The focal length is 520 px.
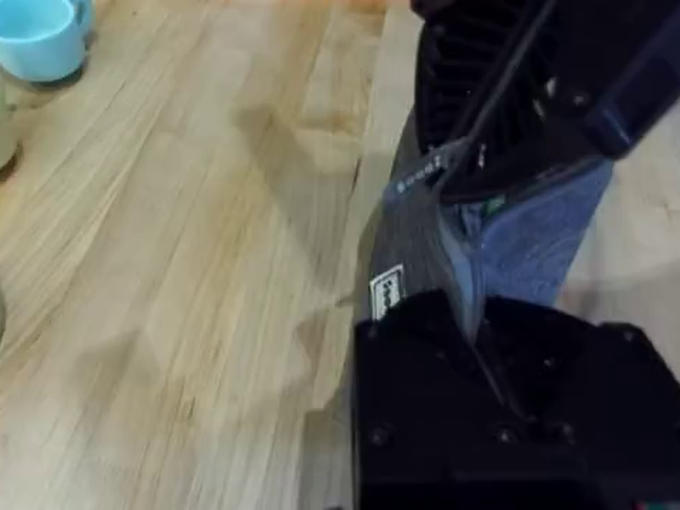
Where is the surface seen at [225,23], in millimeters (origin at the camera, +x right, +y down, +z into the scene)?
(-90, -183, 411)

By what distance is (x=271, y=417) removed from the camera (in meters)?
0.244

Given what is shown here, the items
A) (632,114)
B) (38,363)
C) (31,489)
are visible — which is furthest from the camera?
(38,363)

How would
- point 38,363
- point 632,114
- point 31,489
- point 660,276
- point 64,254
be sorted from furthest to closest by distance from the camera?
point 660,276
point 64,254
point 38,363
point 31,489
point 632,114

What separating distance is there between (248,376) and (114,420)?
6.3 cm

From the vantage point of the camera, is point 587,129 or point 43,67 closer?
point 587,129

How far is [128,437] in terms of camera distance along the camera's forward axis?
233 mm

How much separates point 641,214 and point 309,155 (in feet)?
0.735

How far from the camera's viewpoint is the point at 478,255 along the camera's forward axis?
0.613 ft

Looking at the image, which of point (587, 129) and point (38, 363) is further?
point (38, 363)

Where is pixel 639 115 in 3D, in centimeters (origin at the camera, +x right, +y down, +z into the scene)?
(8.2, -3.8, 14.2)

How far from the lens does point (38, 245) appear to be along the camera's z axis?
28.2 cm

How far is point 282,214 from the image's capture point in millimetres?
312

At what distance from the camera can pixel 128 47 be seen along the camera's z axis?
0.382 meters

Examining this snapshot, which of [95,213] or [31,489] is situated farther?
[95,213]

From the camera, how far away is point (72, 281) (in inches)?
10.75

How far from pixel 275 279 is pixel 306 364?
53 millimetres

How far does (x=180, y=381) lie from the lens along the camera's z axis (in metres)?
0.249

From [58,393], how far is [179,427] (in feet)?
0.194

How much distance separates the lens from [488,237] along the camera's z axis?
0.186 m

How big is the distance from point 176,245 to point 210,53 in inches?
6.87

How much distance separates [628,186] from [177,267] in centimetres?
30.2

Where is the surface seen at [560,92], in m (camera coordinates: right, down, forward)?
(0.075, -0.055, 0.177)
